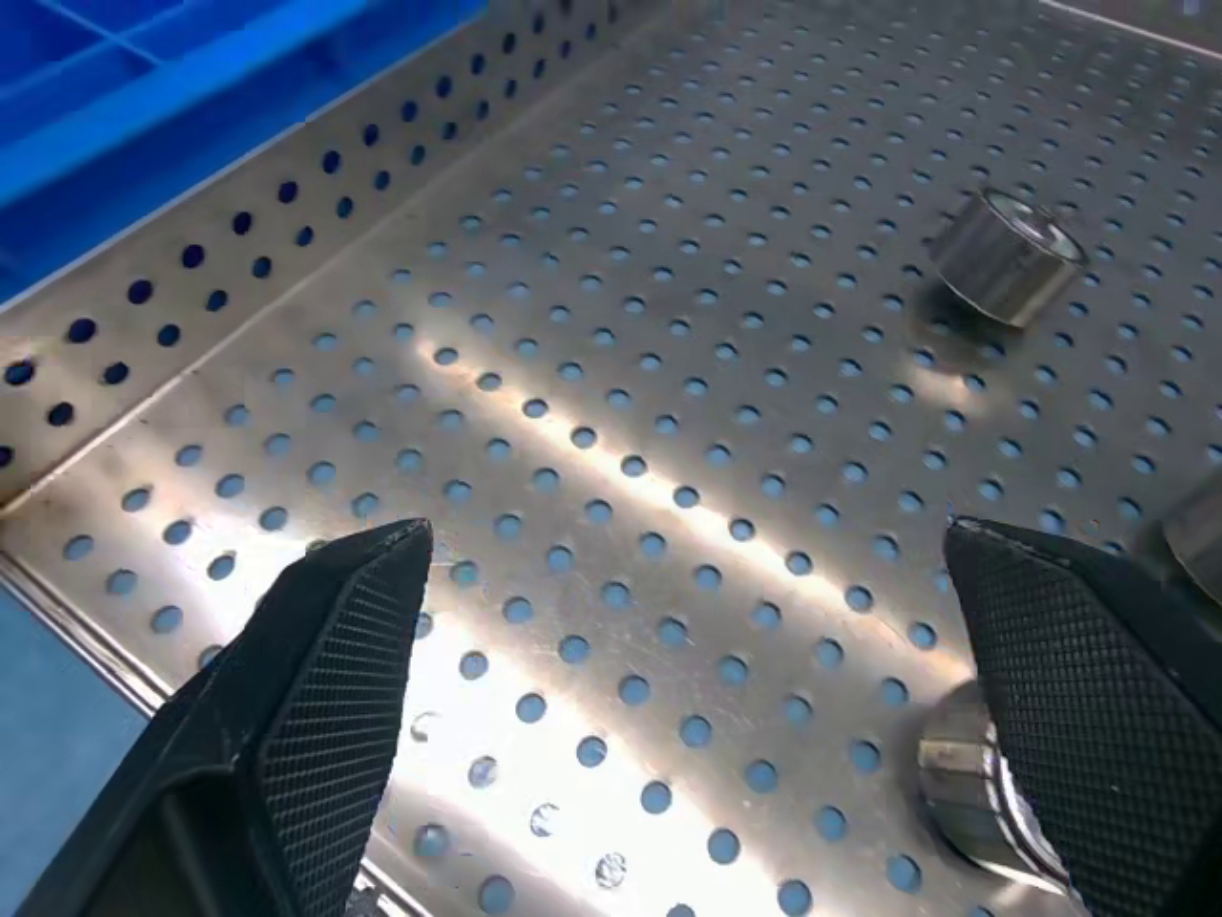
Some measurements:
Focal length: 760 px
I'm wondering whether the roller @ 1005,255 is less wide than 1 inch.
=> No
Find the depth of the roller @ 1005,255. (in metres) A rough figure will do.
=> 0.21 metres.
